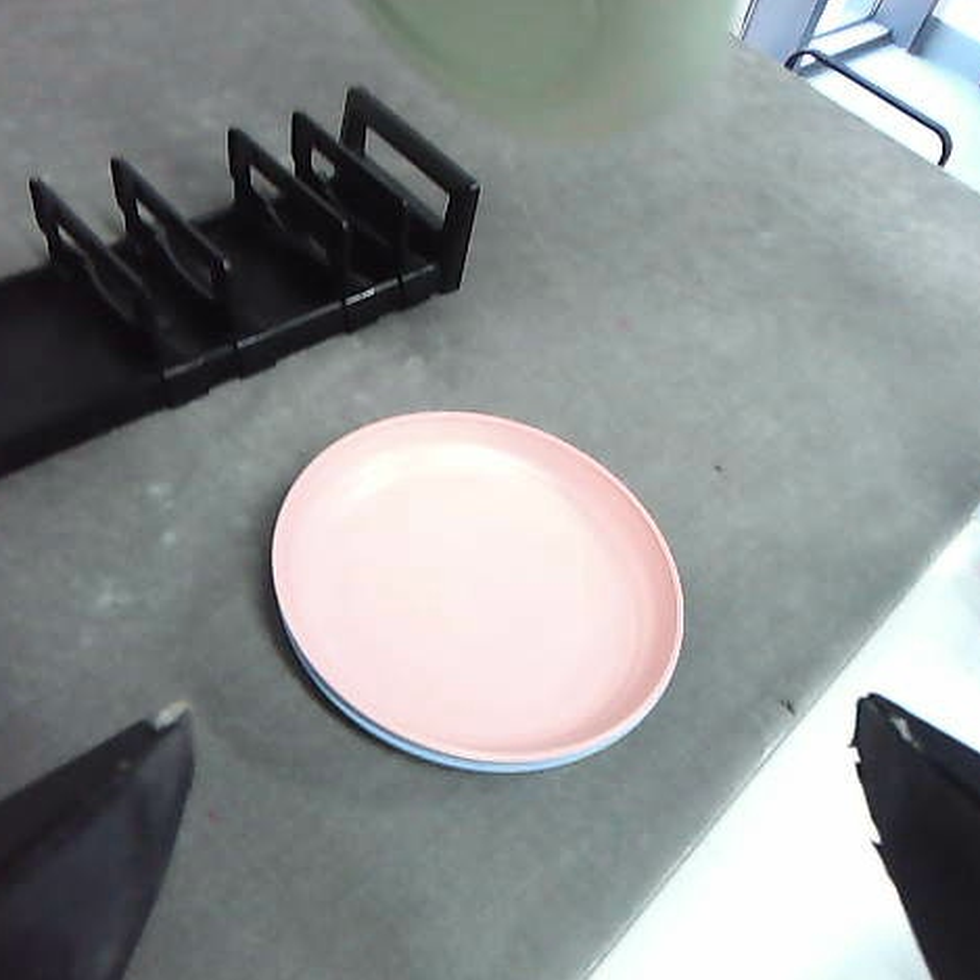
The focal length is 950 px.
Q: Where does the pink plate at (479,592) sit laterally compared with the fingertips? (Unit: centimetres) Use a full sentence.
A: For the fingers to line up with the pink plate at (479,592), the hand should shift 2.4 centimetres left.
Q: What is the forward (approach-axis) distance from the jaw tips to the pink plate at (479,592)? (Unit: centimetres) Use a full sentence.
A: Counting only the direction the gripper points, the pink plate at (479,592) is ahead of the jaw tips by 32.8 centimetres.
